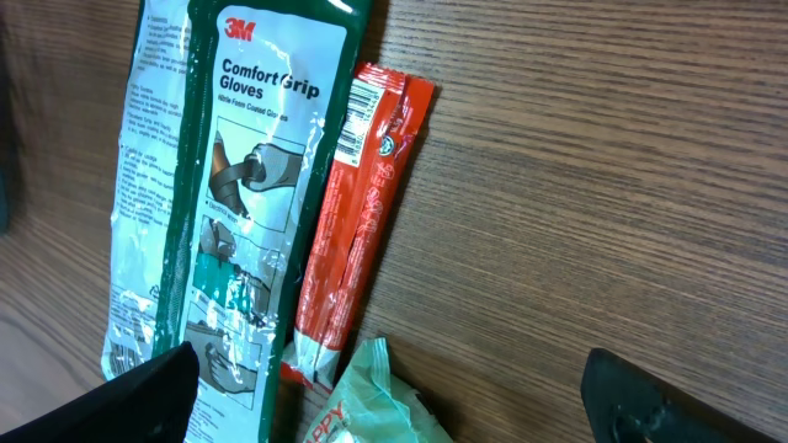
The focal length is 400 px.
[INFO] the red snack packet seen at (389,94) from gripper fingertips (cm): 10
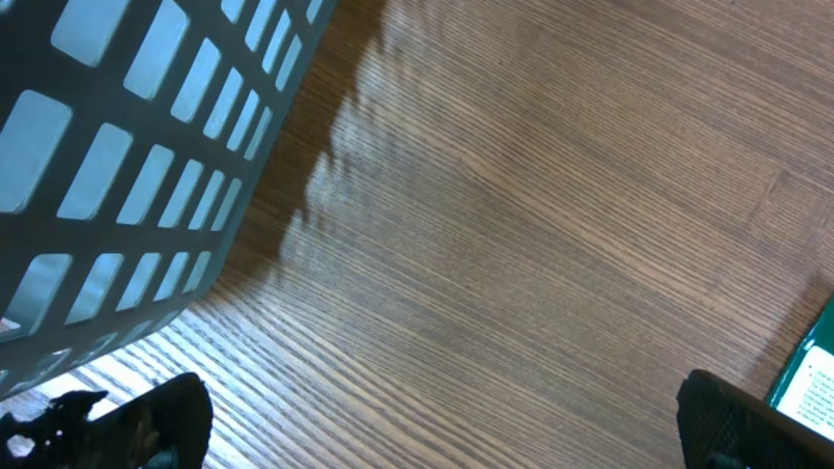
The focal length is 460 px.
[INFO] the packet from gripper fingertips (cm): 28
